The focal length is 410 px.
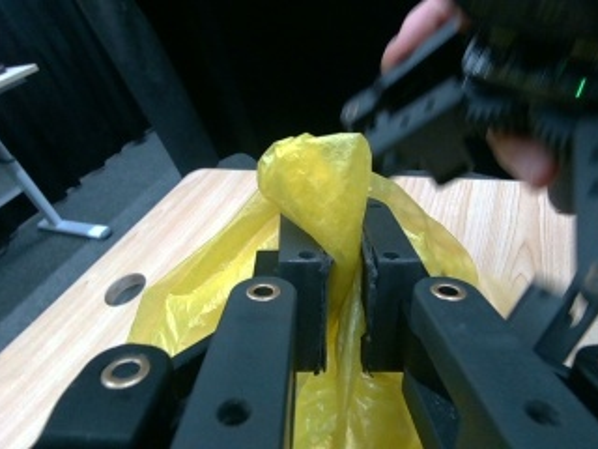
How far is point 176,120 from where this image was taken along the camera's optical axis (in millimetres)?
1529

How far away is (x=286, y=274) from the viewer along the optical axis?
8.4 cm

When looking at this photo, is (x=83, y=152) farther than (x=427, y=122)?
Yes

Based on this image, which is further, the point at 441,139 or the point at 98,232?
the point at 98,232

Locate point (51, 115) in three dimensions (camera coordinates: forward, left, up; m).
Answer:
(2.079, 1.286, 0.568)

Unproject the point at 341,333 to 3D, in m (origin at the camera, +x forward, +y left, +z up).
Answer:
(0.095, -0.010, -0.026)

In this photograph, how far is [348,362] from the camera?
0.093m

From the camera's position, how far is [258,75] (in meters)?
1.308

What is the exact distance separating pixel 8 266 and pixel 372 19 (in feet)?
6.045

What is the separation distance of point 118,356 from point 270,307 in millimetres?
25

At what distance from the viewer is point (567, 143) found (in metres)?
0.124

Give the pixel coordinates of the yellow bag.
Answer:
(314, 188)

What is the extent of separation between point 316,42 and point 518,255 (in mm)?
945

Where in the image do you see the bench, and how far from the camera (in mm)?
[62,358], 402 mm

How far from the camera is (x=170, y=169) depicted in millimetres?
2179

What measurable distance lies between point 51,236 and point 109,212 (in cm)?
29.7

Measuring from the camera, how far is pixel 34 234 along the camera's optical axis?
1993mm

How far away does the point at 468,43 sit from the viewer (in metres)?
0.149

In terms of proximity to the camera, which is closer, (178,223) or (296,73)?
(178,223)
